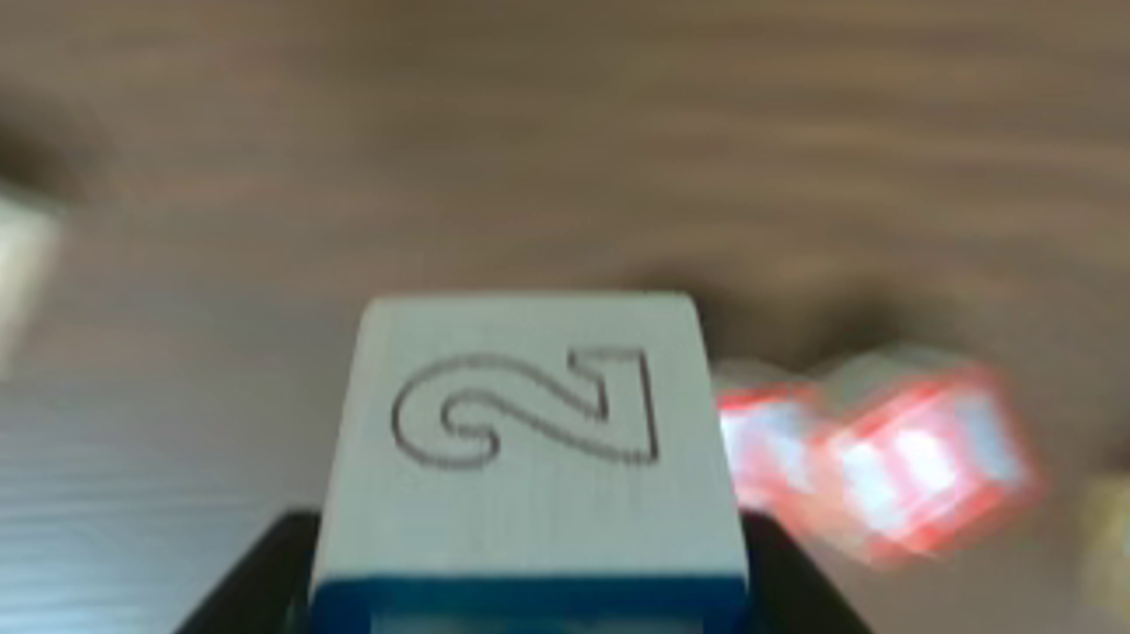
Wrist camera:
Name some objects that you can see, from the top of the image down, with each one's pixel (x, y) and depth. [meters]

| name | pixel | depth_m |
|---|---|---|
| red and white block | [774, 432] | 0.227 |
| red and white block | [921, 471] | 0.227 |

